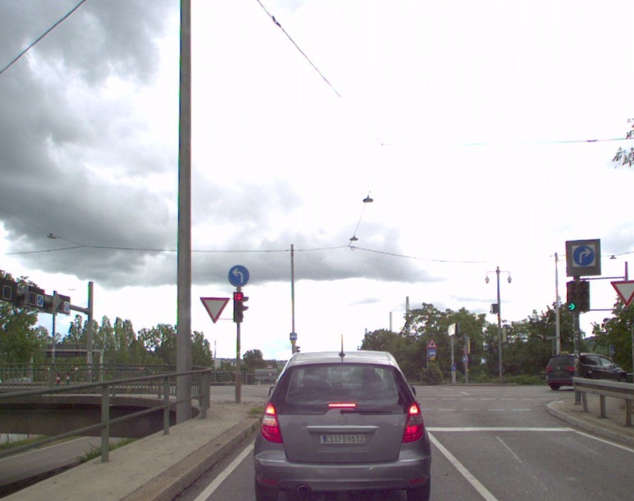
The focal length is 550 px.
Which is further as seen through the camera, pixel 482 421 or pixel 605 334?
pixel 605 334

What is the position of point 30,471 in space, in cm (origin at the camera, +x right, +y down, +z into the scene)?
(-2210, 1685, 4103)

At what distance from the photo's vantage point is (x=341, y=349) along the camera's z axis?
245 inches

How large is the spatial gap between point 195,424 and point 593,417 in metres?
8.38

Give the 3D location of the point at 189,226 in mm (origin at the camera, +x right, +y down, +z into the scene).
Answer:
(-2724, -444, 12315)

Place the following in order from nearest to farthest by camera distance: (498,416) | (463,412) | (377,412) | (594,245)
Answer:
(377,412) < (498,416) < (463,412) < (594,245)

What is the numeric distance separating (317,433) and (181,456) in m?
2.70

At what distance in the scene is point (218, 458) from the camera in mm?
7325

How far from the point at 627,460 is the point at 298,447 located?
5.12 metres

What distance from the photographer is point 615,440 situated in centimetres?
884

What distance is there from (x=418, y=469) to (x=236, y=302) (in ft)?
36.1

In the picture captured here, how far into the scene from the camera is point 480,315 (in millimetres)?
58639

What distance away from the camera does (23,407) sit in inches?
701

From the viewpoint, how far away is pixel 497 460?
7263 mm

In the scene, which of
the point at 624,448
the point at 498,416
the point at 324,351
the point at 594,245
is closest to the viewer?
the point at 324,351

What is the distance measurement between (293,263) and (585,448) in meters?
40.0

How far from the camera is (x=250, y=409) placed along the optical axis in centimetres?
1306

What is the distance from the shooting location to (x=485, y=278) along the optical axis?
95.7 feet

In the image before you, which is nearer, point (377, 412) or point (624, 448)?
point (377, 412)

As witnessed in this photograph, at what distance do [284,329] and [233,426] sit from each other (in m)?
33.7

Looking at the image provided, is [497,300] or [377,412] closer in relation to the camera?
[377,412]

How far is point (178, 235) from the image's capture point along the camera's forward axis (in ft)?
40.1

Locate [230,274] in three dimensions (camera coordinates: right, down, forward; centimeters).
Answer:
(-241, 73, 1576)
